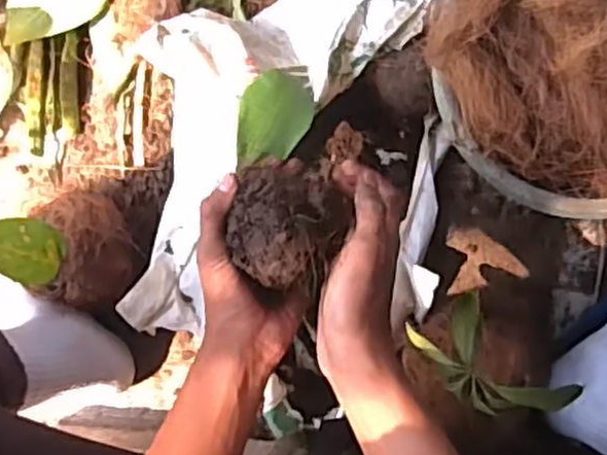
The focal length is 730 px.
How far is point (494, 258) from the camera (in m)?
0.730
